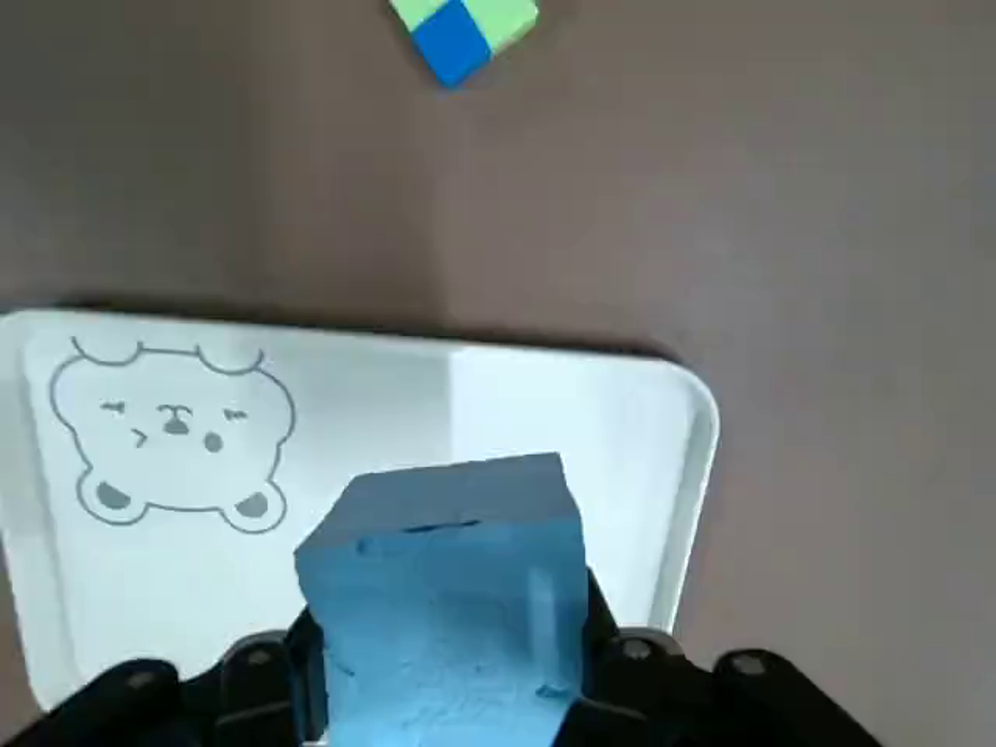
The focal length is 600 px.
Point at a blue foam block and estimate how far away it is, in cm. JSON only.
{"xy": [444, 576], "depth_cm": 12.0}
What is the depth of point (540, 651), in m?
0.122
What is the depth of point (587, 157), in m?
0.230
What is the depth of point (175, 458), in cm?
26.6
